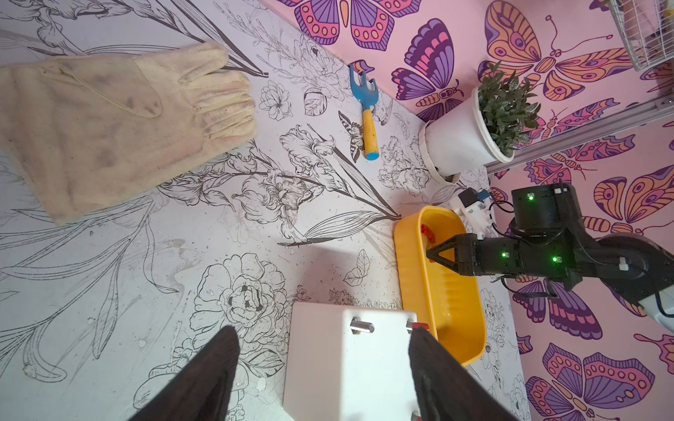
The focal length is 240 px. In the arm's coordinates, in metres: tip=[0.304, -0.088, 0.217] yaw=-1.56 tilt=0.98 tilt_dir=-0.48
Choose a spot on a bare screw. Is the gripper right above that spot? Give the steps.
Bare screw: at (361, 325)
Spot straight below the gripper: (216, 315)
Gap right in the image ≈ 0.100 m
Gap up in the image ≈ -0.007 m
Image right, in the arm's axes = (cos(yaw), sin(yaw)) = (cos(-1.56), sin(-1.56)) = (0.011, -1.000)
Image up, in the arm's axes = (-sin(yaw), cos(yaw)) = (1.000, 0.011)
Move = gap right × image right + gap up × image up = 0.100 × (0.011, -1.000) + (-0.007) × (1.000, 0.011) = (-0.006, -0.100) m
Target = tip + move = (0.304, -0.088) + (-0.006, -0.100) = (0.298, -0.188) m
Distance to move = √((-0.006)² + (-0.100)²) = 0.100 m
Lined up (within 0.02 m)? 0.100 ≥ 0.02, so no
